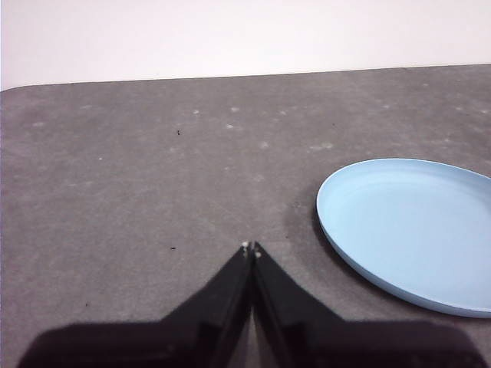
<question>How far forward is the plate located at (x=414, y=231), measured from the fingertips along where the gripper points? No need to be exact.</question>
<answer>Approx. 17 cm</answer>
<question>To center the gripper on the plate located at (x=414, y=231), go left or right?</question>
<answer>Right</answer>
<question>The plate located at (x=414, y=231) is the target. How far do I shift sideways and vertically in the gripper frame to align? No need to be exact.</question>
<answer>15 cm to the right / 8 cm down</answer>
